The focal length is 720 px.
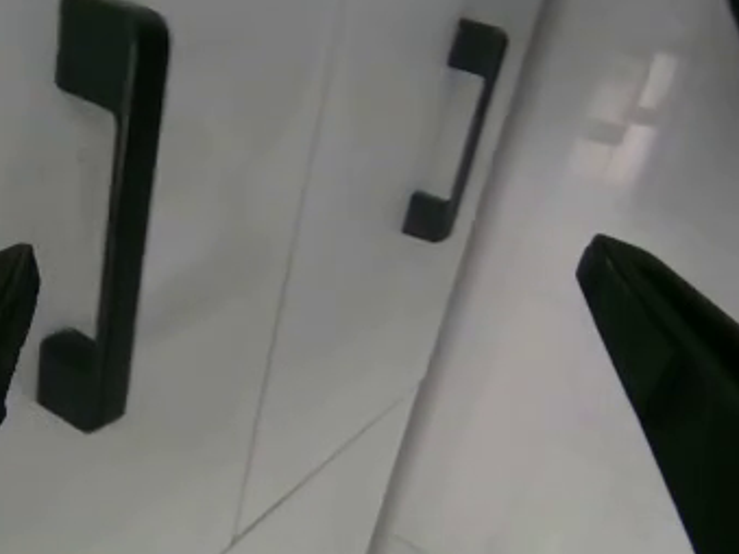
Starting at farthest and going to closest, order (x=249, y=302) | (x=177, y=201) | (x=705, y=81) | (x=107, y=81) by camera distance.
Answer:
(x=705, y=81) > (x=249, y=302) > (x=177, y=201) > (x=107, y=81)

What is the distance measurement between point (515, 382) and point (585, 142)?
7.08 inches

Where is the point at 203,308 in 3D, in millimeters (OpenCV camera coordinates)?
(-49, 10, 209)

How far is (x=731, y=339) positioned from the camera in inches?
4.15

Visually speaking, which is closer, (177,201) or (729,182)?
(177,201)

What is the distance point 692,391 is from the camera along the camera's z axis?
0.103 meters

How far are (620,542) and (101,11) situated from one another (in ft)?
1.761

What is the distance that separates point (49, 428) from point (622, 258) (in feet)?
0.438

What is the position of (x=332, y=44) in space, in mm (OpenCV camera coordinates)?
(-11, -67, 213)

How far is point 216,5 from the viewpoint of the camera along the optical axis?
0.162 metres

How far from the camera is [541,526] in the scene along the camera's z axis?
57.3cm

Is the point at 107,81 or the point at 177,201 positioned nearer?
the point at 107,81

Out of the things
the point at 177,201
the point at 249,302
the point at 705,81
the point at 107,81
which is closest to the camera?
the point at 107,81

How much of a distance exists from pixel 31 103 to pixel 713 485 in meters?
0.126

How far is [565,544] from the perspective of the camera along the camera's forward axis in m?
0.568

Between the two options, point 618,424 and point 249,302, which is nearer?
point 249,302

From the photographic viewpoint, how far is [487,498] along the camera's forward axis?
0.590 meters

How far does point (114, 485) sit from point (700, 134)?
409 millimetres

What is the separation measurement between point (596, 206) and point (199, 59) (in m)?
0.390

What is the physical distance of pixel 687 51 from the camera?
46.5cm

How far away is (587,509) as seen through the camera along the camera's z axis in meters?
0.554

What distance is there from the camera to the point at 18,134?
12.9 cm

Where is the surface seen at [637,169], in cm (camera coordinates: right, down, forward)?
(16.7, -6.7, 49.0)
